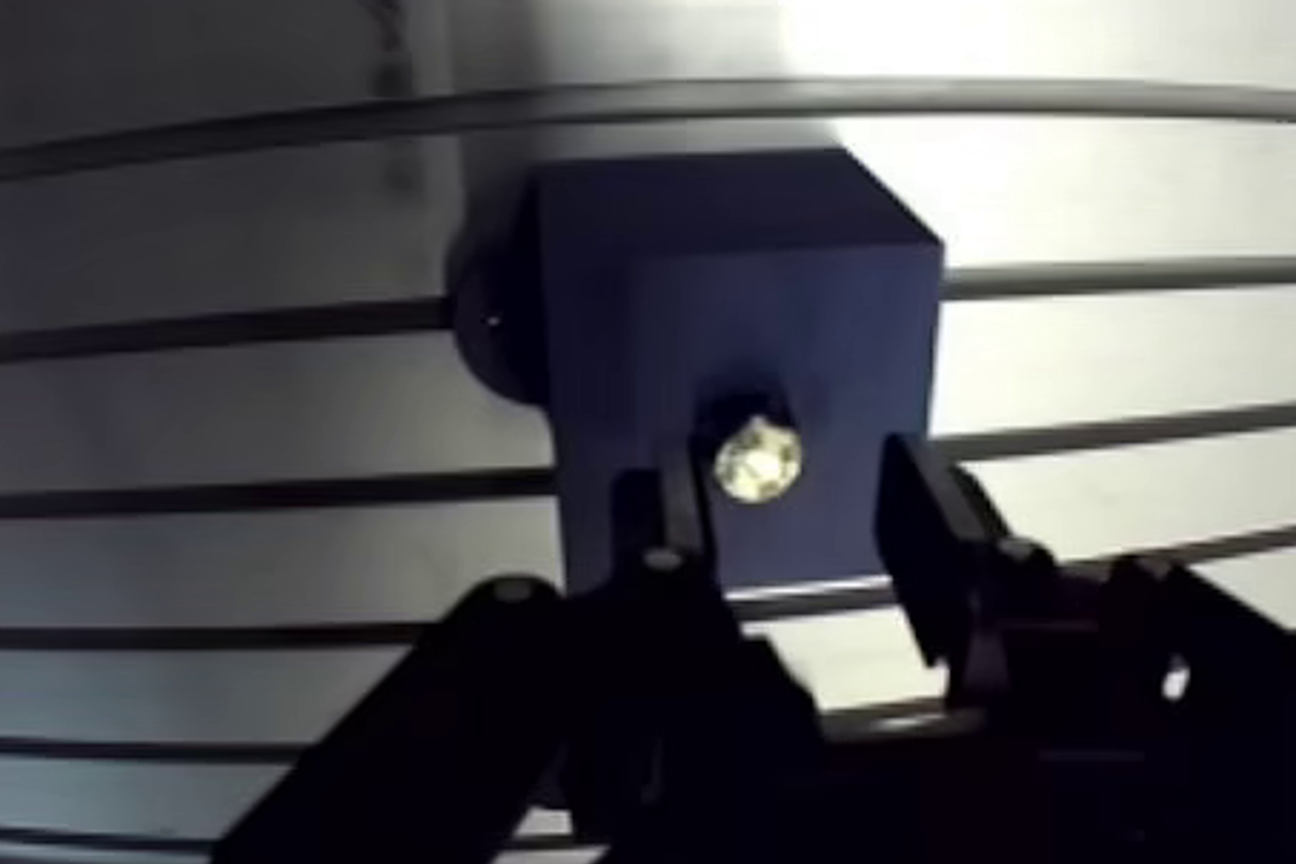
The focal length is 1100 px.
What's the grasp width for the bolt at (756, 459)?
0.017 m
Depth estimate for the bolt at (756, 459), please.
0.202 m
